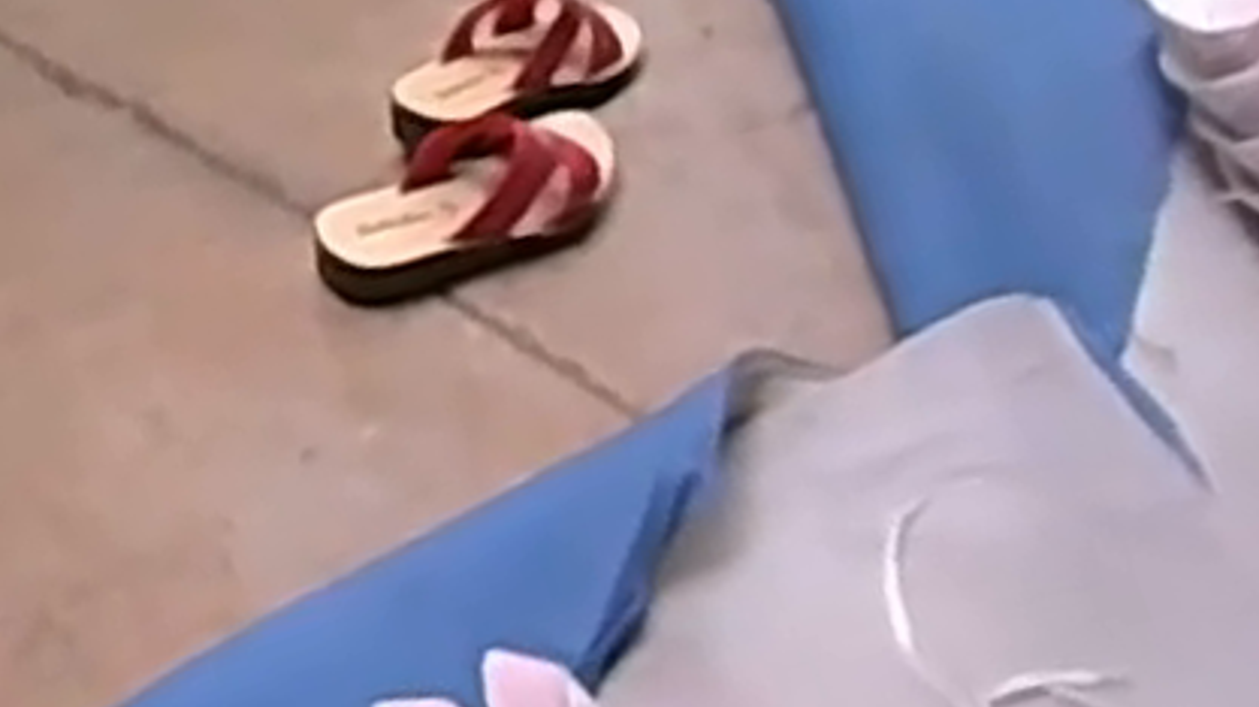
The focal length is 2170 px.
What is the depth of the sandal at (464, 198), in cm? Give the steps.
Edge pixels: (314, 252), (615, 150)
Real size ≈ 20.0 cm
Apparent size = √((615 - 314)² + (252 - 150)²) = 318 px
Distance from the camera = focal length × real size / apparent size = 2170 × 20.0 / 318 = 136.5 cm
